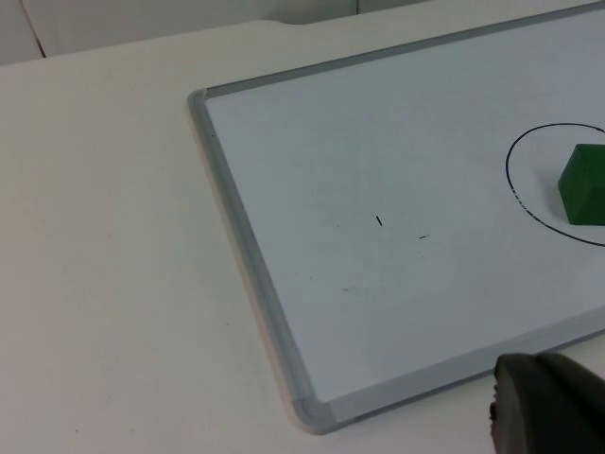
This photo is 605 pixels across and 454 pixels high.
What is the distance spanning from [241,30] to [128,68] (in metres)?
0.145

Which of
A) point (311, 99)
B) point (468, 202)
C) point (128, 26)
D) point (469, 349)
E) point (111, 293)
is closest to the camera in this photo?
point (469, 349)

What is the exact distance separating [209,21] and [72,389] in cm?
47.7

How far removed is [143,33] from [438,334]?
19.73 inches

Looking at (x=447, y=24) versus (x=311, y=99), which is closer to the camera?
(x=311, y=99)

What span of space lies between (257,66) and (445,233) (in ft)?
1.004

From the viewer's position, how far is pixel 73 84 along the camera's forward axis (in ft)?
2.076

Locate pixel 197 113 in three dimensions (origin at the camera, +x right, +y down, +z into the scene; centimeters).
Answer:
(-11.2, -12.7, 59.5)

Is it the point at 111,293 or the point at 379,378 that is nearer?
the point at 379,378

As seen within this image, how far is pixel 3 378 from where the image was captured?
410 millimetres

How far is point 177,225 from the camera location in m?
0.501

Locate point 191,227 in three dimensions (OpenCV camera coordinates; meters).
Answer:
(-0.099, -0.008, 0.500)

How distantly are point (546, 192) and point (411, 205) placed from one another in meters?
0.122

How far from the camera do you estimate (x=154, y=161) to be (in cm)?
55.4

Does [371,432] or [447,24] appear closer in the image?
[371,432]

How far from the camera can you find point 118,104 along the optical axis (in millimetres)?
610

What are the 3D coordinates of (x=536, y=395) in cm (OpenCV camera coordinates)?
(3.9, 2.7, 9.8)

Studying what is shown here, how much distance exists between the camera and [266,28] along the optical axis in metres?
0.708

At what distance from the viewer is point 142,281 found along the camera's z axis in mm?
463

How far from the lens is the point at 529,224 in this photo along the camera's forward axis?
1.620 ft

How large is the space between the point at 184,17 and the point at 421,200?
1.247ft

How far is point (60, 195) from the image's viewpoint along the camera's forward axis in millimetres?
525

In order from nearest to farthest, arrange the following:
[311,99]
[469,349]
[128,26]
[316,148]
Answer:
[469,349] → [316,148] → [311,99] → [128,26]
